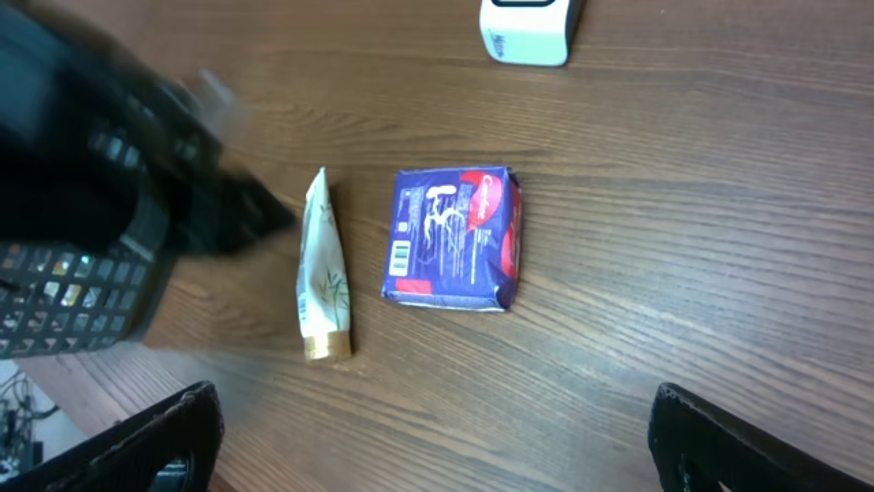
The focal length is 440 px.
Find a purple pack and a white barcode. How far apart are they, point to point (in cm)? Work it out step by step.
Purple pack: pixel (456, 211), depth ≈ 40.2 cm
White barcode: pixel (399, 261), depth ≈ 42.3 cm
Offset across the image ≈ 7.1 cm
Depth offset = 42.3 - 40.2 = 2.1 cm
Distance = √(offset across the image² + depth offset²) = √(7.1² + 2.1²) = 7.4 cm
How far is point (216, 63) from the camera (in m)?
0.728
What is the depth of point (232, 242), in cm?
31.5
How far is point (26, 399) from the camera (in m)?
2.153
